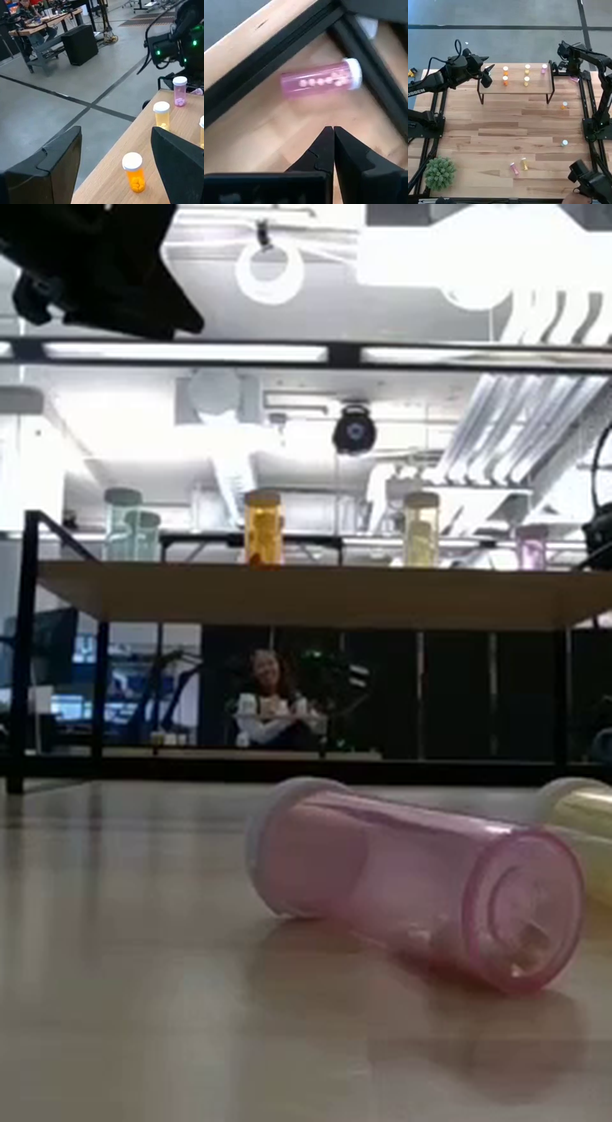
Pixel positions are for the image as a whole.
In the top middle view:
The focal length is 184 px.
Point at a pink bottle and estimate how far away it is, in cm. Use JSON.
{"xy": [321, 81], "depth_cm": 15.5}
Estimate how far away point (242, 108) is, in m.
0.15
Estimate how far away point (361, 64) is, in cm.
15.5
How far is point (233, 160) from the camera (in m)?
0.16
